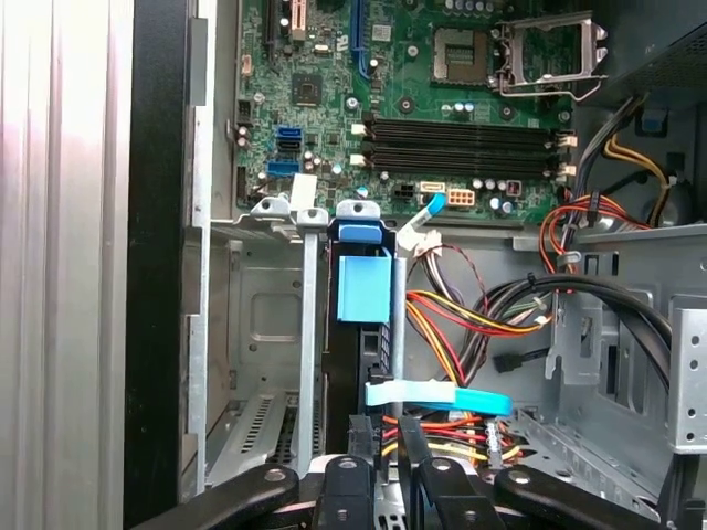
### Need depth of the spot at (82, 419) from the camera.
The spot at (82, 419) sits 12.6 inches from the camera.

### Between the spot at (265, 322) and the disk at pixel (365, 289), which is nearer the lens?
Between the disk at pixel (365, 289) and the spot at (265, 322), the one that comes first in depth is the disk at pixel (365, 289).

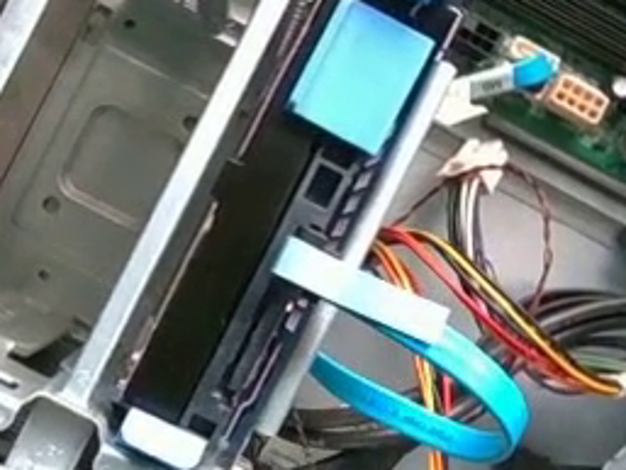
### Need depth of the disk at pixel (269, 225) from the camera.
The disk at pixel (269, 225) sits 7.7 inches from the camera.

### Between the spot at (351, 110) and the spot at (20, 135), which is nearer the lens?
Between the spot at (20, 135) and the spot at (351, 110), the one that comes first in depth is the spot at (351, 110).

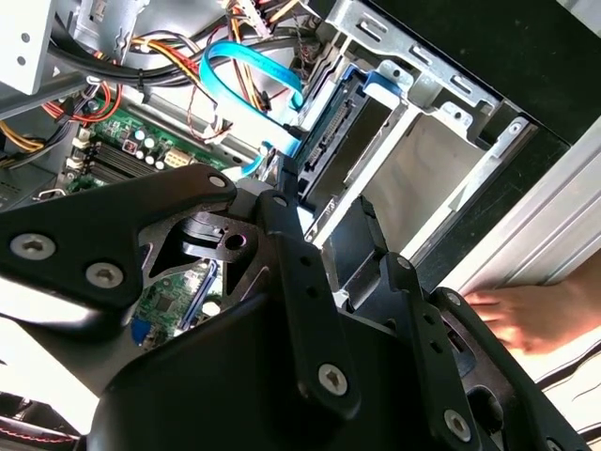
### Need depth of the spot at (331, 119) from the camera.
The spot at (331, 119) sits 7.1 inches from the camera.

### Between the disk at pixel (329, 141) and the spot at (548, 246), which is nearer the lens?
Between the spot at (548, 246) and the disk at pixel (329, 141), the one that comes first in depth is the disk at pixel (329, 141).

